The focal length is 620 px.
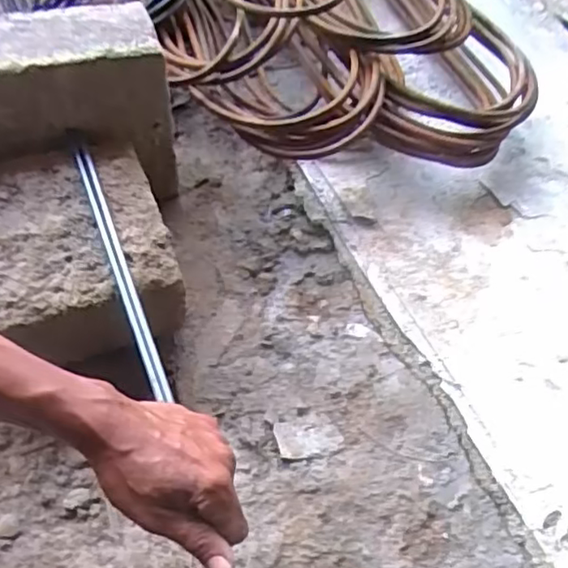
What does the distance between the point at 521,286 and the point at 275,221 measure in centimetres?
30.5

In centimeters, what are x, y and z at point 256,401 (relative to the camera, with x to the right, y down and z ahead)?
(-2.8, 12.3, 64.2)

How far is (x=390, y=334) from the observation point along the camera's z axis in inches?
26.27

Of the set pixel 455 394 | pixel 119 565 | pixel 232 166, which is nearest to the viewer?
pixel 119 565

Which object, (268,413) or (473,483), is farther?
(268,413)

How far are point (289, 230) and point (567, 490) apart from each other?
0.423 meters

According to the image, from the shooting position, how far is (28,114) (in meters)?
0.645

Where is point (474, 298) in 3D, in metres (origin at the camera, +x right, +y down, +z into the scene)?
(0.216, 0.017, 0.700)

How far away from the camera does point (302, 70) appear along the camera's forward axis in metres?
0.936

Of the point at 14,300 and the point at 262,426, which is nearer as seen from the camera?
the point at 14,300

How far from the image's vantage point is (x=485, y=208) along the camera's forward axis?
78.1 centimetres

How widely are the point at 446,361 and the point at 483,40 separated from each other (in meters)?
0.513

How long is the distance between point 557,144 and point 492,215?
0.601ft

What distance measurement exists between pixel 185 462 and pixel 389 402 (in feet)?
0.849

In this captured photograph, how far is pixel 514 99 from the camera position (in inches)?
30.16

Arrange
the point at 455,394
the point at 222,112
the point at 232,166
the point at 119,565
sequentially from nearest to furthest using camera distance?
the point at 119,565 < the point at 455,394 < the point at 222,112 < the point at 232,166

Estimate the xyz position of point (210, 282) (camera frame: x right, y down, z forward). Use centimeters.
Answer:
(-8.5, 0.0, 72.4)

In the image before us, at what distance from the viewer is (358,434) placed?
606mm

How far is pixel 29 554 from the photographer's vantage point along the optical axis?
0.540m

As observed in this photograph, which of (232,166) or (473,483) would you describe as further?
(232,166)

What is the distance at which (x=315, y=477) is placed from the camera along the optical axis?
581 millimetres

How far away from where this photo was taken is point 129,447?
1.401 ft

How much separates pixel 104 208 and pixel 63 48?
0.159 m
